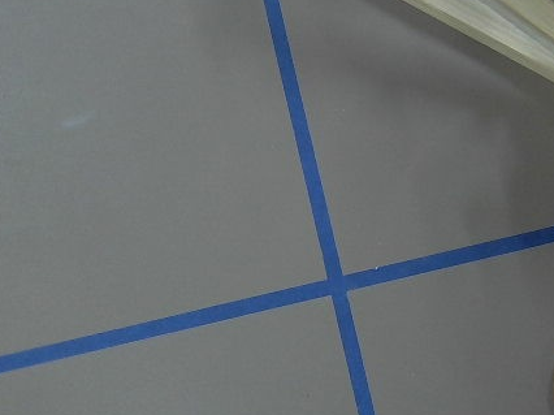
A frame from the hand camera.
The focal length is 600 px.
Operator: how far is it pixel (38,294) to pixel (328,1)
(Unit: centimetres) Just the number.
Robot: 26.7
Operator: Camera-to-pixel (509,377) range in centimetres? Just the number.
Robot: 37.3
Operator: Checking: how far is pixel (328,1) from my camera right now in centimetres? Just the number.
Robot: 39.8
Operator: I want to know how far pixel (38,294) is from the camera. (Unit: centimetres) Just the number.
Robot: 39.9
